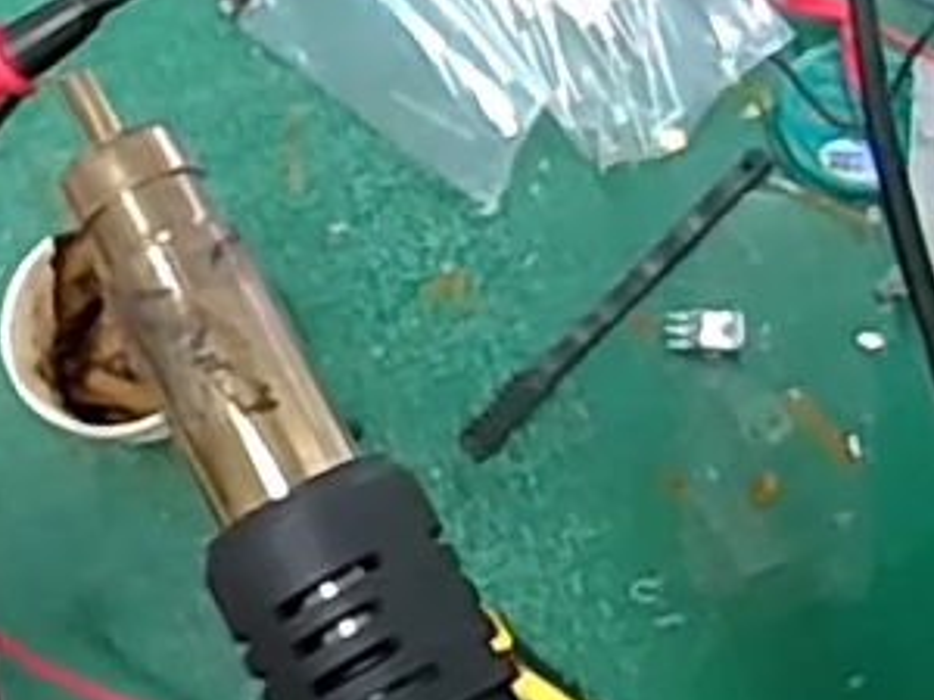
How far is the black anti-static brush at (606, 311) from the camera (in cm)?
69.9
